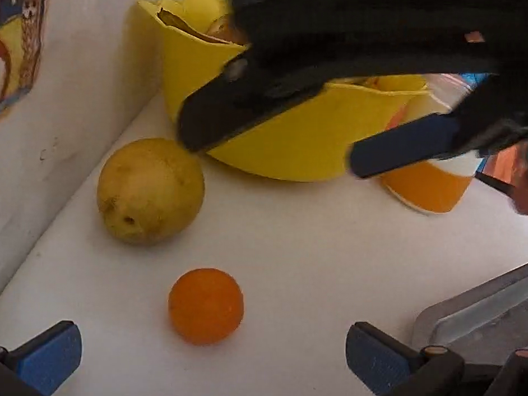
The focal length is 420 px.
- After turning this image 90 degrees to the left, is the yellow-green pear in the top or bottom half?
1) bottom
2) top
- 1
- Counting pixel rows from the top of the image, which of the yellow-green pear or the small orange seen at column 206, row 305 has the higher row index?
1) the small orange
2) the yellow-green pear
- 1
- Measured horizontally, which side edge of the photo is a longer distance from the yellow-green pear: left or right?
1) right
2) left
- 1
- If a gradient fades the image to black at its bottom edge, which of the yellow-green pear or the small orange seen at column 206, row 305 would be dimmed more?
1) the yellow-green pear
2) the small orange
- 2
